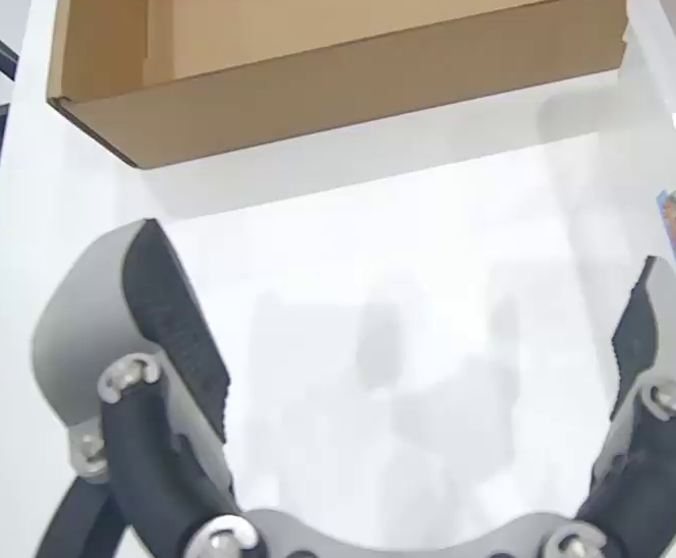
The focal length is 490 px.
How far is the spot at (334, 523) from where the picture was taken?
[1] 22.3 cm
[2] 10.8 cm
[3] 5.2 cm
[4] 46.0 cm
1
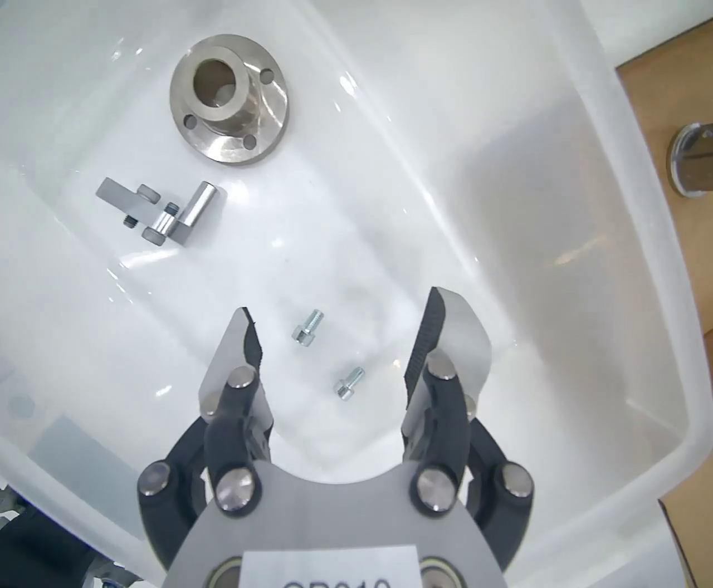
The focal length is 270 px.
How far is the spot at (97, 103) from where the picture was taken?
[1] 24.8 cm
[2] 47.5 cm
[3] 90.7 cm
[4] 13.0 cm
4
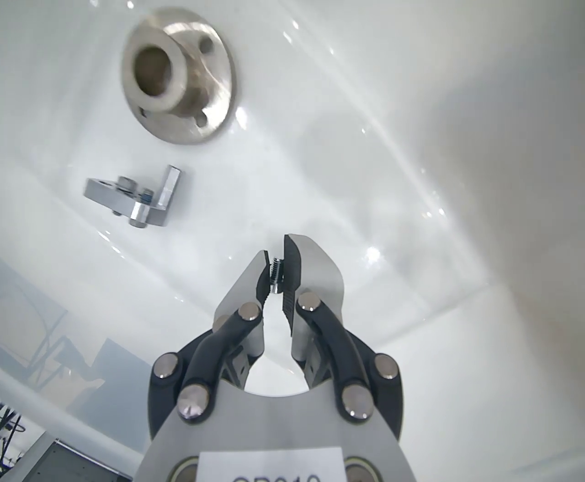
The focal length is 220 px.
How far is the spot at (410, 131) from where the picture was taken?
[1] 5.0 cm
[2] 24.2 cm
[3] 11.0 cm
3
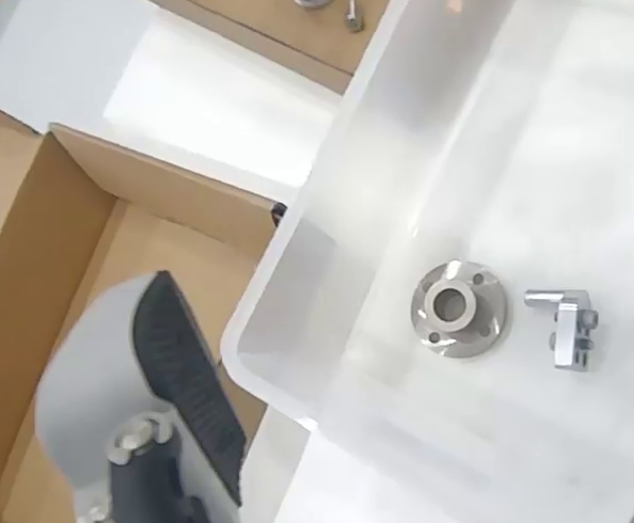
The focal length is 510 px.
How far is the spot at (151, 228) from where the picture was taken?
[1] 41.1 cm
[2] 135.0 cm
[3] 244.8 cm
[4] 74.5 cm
1
